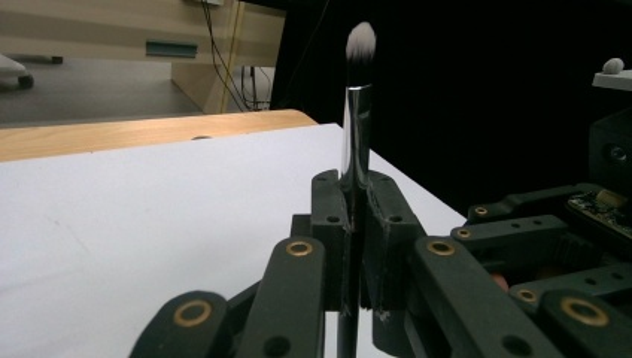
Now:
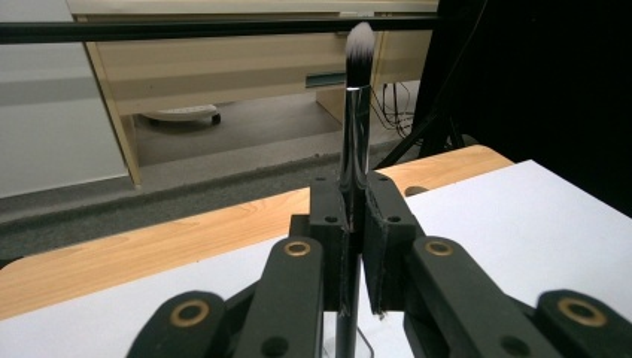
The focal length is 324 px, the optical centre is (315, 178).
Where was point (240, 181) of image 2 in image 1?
hidden
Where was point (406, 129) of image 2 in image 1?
hidden
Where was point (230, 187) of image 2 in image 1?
hidden
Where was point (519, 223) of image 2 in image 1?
[301, 171]
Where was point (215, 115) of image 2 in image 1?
[24, 77]
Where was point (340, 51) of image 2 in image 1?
[190, 21]
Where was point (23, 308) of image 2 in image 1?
out of view
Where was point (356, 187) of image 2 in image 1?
on the gripper
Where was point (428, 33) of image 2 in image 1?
[282, 19]
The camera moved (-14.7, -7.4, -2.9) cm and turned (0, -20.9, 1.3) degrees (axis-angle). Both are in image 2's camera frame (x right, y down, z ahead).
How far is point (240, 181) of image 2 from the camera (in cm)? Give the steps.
Match in image 1: hidden, so can't triangulate
Estimated depth ≈ 147.0 cm
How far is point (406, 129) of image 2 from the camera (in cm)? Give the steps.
Match in image 1: hidden, so can't triangulate
Estimated depth ≈ 200.2 cm
